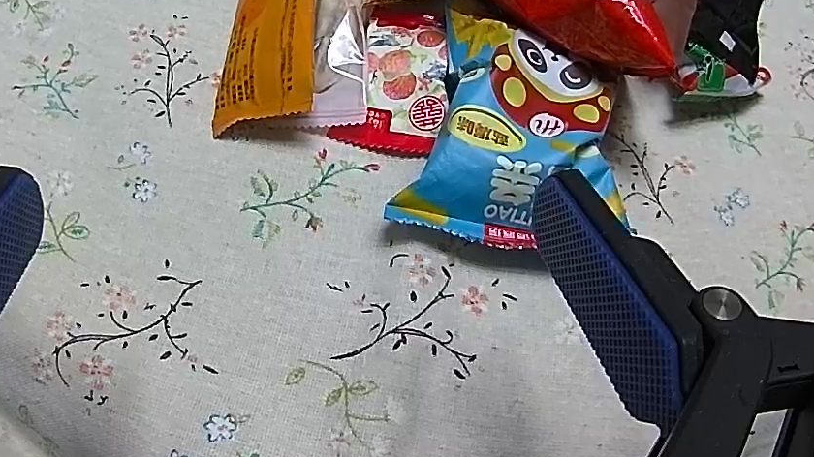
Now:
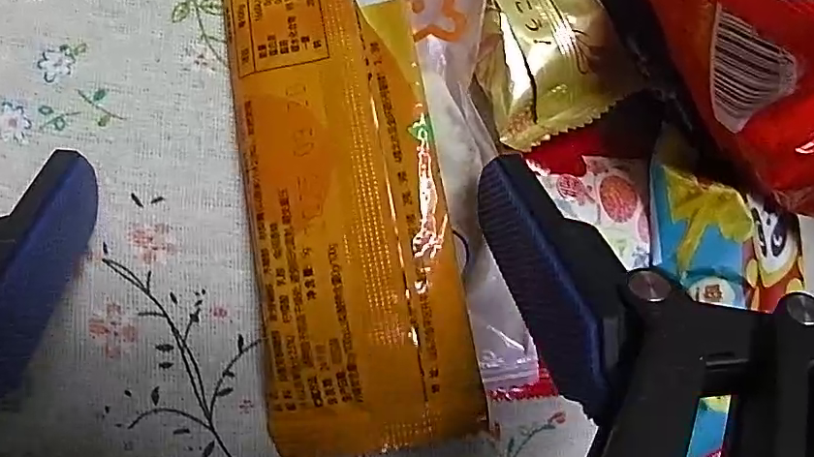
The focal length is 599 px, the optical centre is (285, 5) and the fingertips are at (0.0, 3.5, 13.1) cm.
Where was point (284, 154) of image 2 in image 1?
[249, 1]
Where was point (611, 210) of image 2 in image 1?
[423, 42]
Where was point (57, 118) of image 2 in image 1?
out of view
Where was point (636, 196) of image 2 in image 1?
[442, 36]
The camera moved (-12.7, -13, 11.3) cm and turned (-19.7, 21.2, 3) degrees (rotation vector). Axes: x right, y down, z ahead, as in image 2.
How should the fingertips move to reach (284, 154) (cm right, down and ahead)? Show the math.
Same point in image 1: (249, 1)
Lens distortion: small
Without the rotation = (249, 1) rotated by (19.7, -21.2, -3) degrees = (-10, -219)
Shift in y = -219 - 154 = -373 px
Pixels from centre = -219 - 5 = -224 px
Depth = (focal length × move down - pixels from centre × move ahead) / shift = (599 × (-13) - (-224) × 11.3) / (-373) = (-7787 - (-2531.2)) / (-373) = -5255.8 / (-373) = 14.1 cm
Right of the camera = (x - centre x) × depth / focal length = (284 - 285) × 14.1 / 599 = 0.0 cm
Down from the camera = (y - centre y) × depth / focal length = (154 - 5) × 14.1 / 599 = 3.5 cm
From the fingertips = (right, down, depth) - fingertips = (0.0, 3.5, 14.1) - (0.0, 3.5, 13.1) = (0.0, 0.0, 1.0) cm
Would the fingertips close on that exact spot? maybe
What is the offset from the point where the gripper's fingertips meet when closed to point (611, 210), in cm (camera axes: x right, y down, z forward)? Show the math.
Same point in image 1: (423, 42)
Lens distortion: too large to triangulate
Estimated depth ≈ 14.4 cm
Right of the camera ≈ 9.2 cm
Down from the camera ≈ 5.8 cm
From the fingertips = (right, down, depth) - fingertips = (9.2, 5.8, 14.4) - (0.0, 3.5, 13.1) = (9.2, 2.3, 1.3) cm
Would the fingertips close on that exact spot? no
